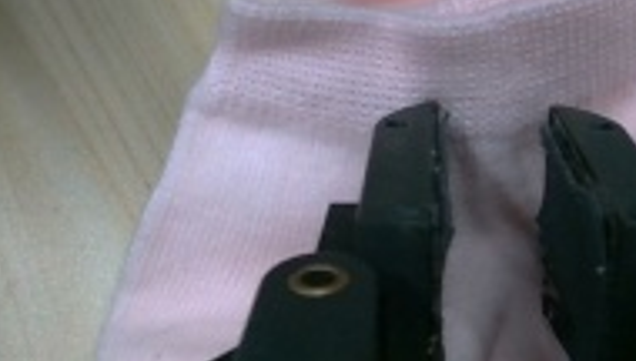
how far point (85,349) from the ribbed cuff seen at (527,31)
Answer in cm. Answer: Roughly 8.7 centimeters in a straight line.
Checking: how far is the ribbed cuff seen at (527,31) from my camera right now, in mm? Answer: That's 91 millimeters.
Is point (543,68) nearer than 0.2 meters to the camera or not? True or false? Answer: True.
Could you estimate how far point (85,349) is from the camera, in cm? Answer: Around 12.8 centimeters.
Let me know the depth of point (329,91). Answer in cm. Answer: Looks like 10.0 centimeters.
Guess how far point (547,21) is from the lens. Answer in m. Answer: Maybe 0.090 meters.
